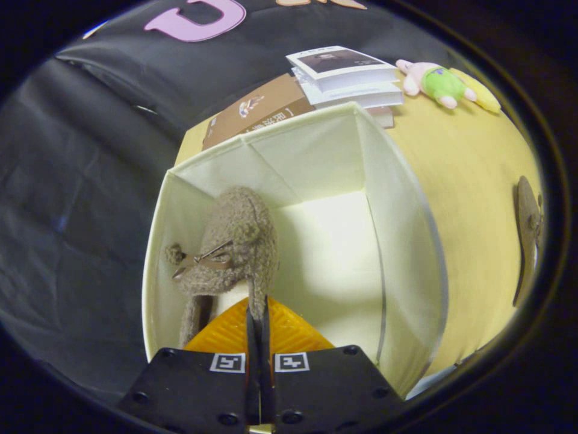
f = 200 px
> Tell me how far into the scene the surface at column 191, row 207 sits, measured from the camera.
20.4 centimeters
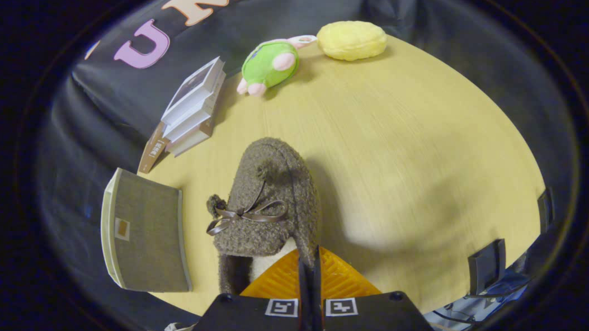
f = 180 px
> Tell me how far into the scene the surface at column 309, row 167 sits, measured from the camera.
26.7 centimeters
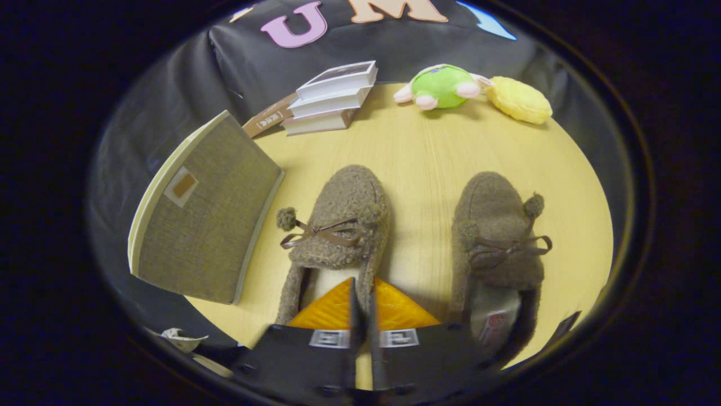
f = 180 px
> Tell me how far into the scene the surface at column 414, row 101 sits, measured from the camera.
29.2 centimeters
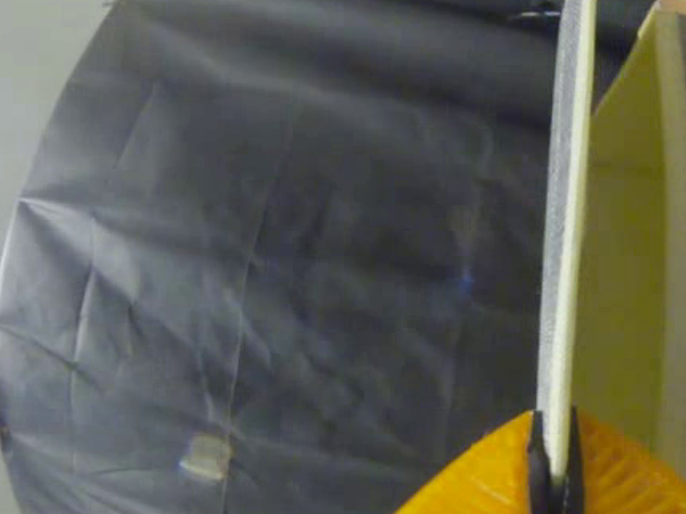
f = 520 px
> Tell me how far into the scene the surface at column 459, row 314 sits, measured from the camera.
81.8 centimeters
